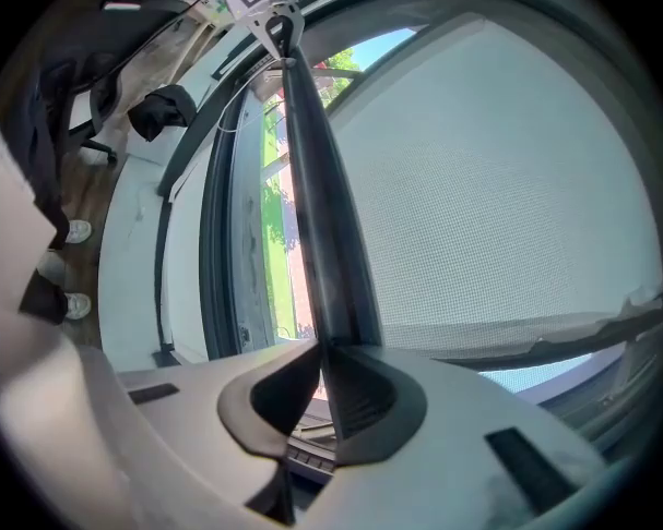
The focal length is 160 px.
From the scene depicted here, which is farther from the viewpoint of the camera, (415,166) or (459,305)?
(415,166)

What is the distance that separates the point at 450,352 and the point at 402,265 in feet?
0.670

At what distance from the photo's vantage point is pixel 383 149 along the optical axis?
1.188 ft

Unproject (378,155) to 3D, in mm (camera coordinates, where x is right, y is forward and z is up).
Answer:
(125, 374, 285)

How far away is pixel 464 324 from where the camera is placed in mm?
255

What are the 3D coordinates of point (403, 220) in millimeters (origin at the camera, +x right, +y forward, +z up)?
(161, 345, 97)

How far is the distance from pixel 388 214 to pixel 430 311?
9.23 inches

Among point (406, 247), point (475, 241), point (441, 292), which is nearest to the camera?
point (475, 241)

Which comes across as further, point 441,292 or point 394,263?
point 394,263

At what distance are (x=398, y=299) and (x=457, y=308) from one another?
125 mm

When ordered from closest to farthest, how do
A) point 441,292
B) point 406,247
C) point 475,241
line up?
1. point 475,241
2. point 441,292
3. point 406,247

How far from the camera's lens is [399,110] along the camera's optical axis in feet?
1.030

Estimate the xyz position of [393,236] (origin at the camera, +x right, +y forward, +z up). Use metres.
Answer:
(0.143, 0.364, 0.066)

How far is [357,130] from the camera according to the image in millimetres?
413

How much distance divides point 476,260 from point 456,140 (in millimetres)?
247

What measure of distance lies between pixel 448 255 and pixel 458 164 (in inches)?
7.31

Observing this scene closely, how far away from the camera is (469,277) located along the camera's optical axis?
0.255 meters

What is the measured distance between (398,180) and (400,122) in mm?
165

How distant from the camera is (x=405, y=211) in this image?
34.0cm

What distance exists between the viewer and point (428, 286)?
1.017 ft

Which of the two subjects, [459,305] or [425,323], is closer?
[459,305]

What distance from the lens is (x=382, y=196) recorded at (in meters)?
0.377

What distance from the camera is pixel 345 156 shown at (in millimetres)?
453
